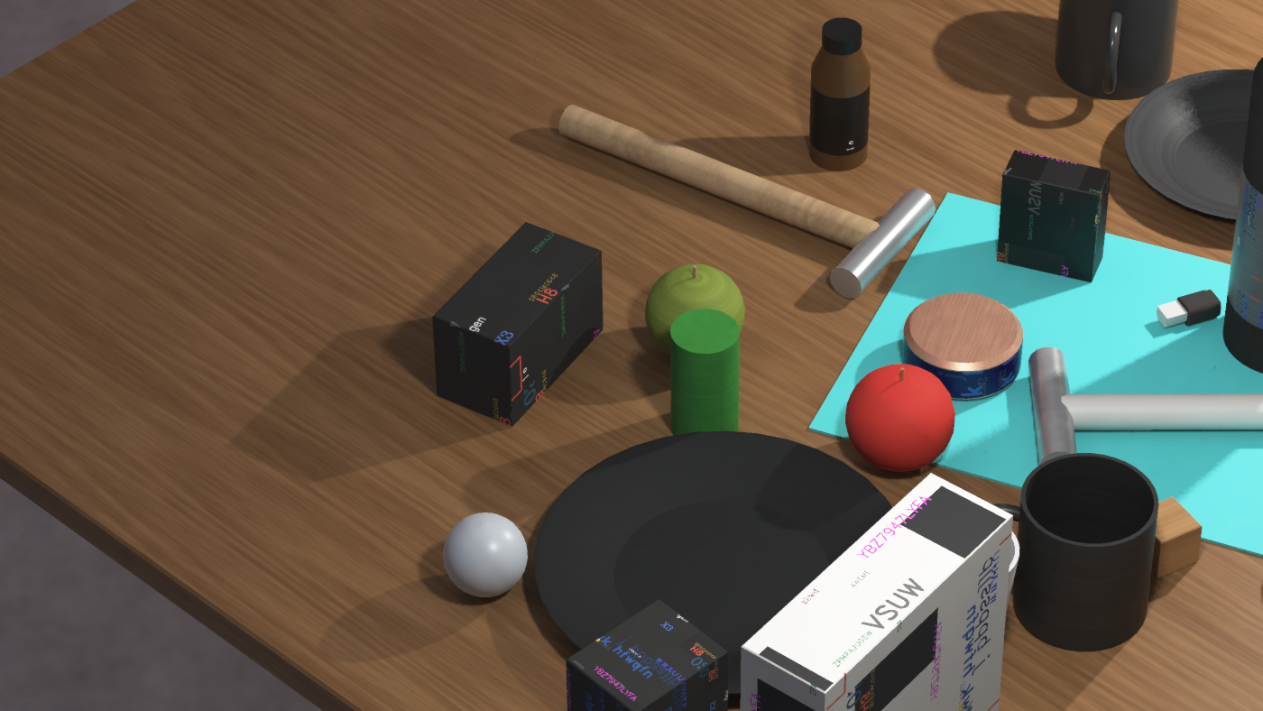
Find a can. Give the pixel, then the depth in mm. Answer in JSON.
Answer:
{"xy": [964, 344], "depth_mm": 2736}

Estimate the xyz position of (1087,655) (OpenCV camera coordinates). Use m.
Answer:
(0.302, 0.199, 2.555)

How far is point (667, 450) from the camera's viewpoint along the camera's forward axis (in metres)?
2.68

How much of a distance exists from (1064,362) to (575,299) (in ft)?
1.15

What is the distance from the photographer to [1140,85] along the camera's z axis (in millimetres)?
3004

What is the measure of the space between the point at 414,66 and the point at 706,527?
1.900 feet

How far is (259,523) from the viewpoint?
2659 millimetres

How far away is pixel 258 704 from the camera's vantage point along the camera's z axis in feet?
11.49

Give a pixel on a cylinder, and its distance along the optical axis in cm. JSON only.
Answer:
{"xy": [705, 372], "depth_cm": 266.4}

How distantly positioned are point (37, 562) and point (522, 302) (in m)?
1.07

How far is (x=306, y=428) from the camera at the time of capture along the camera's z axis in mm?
2732

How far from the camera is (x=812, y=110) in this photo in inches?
115.21

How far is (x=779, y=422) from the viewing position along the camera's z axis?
8.962 ft

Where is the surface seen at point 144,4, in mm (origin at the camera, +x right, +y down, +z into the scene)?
(-393, -283, 3119)

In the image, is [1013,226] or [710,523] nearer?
[710,523]

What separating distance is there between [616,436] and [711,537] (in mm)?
126

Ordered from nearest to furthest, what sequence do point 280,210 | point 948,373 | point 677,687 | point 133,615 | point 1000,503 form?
point 677,687 < point 1000,503 < point 948,373 < point 280,210 < point 133,615

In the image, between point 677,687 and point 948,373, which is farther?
point 948,373

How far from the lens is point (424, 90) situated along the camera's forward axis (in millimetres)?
3028
